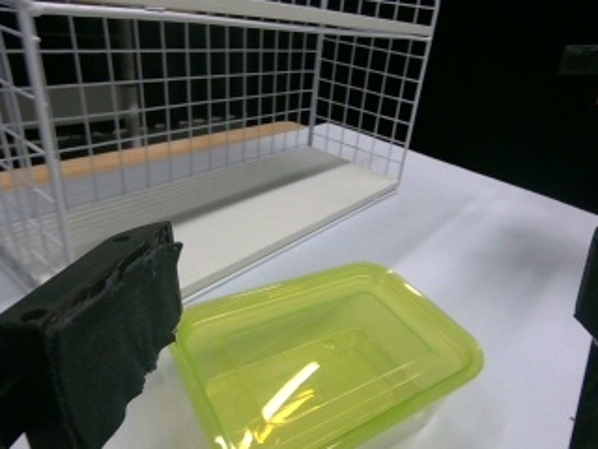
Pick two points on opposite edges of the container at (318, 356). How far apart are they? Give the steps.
True size ≈ 16.5 cm
Edge pixels: (188, 397), (458, 327)
Apparent size = sqrt((458 - 188)^2 + (397 - 327)^2) = 279 px
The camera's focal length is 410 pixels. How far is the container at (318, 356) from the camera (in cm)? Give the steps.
Depth = focal length * true size / apparent size = 410 * 16.5 / 279 = 24.2 cm
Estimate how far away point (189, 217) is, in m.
0.367
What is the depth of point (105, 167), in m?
0.457
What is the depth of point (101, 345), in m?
0.061
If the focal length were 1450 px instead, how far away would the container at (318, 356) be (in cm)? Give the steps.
Depth = focal length * true size / apparent size = 1450 * 16.5 / 279 = 85.8 cm
